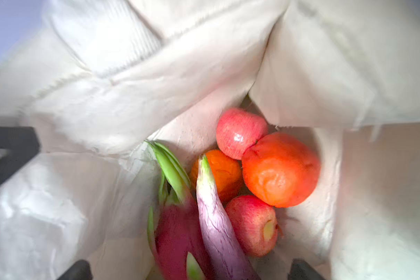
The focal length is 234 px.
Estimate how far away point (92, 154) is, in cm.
21.3
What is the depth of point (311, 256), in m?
0.238
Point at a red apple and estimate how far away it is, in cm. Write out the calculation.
Location: (240, 132)
Edges: (219, 148), (255, 113)
Size in the image = √((255 − 219)² + (148 − 113)²) = 50 px
Physical size ≈ 5.5 cm
Depth = focal length × physical size ÷ size in the image = 234 × 5.5 ÷ 50 = 25.7 cm
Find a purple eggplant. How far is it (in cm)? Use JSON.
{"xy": [228, 256], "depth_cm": 23.2}
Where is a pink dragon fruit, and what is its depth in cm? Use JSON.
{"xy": [177, 239], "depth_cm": 25.5}
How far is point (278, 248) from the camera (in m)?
0.265
